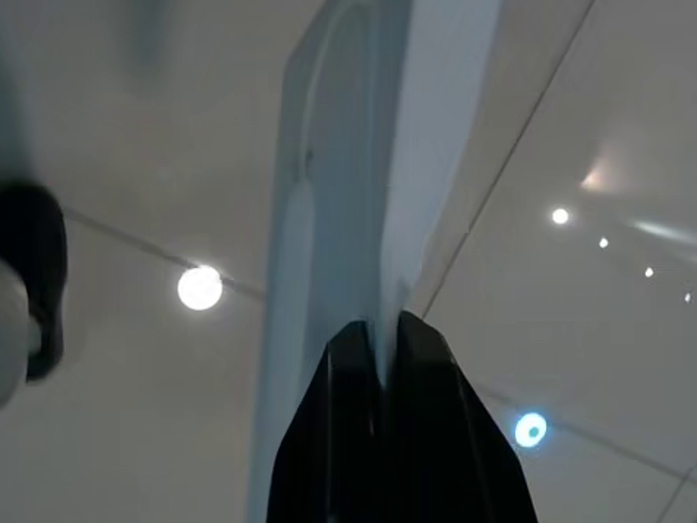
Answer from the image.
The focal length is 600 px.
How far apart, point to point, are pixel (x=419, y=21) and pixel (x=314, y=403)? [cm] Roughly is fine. 6
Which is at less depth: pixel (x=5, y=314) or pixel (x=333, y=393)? pixel (x=333, y=393)
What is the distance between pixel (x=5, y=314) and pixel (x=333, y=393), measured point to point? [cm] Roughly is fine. 30
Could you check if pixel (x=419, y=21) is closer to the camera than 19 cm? yes
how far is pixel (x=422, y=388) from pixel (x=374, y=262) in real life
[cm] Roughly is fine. 2
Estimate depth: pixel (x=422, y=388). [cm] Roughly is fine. 8
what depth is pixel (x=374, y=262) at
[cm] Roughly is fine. 9
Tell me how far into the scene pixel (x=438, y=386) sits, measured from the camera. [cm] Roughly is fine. 8
